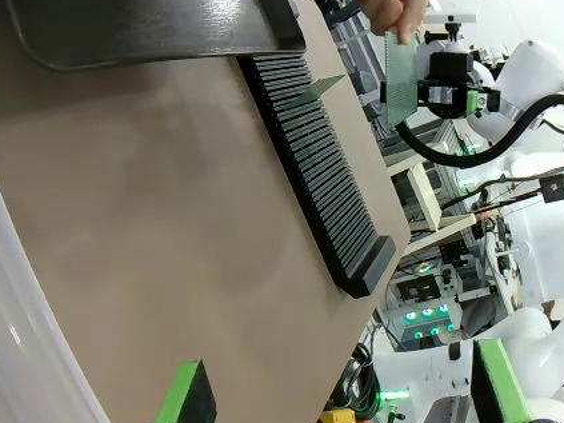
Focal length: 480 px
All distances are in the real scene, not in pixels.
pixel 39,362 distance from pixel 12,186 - 15.4 cm
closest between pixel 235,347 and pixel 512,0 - pixel 235,347
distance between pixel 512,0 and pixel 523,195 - 131.4 cm
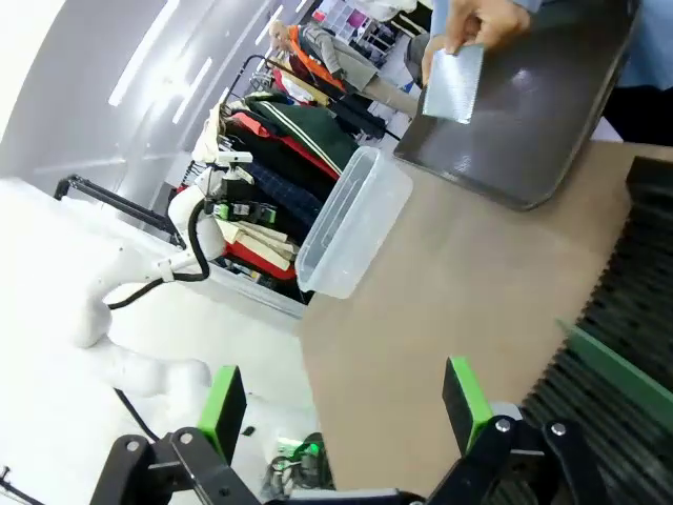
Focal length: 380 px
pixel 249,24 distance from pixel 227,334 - 573.2 cm
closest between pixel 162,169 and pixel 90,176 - pixel 90,176
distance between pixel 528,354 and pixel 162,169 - 622.7 cm
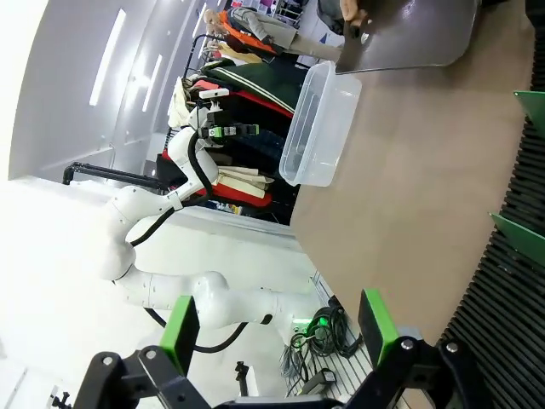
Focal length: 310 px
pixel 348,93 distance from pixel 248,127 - 26.2 cm
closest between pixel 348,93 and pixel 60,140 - pixel 348,93
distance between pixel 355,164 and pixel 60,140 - 275.0 cm
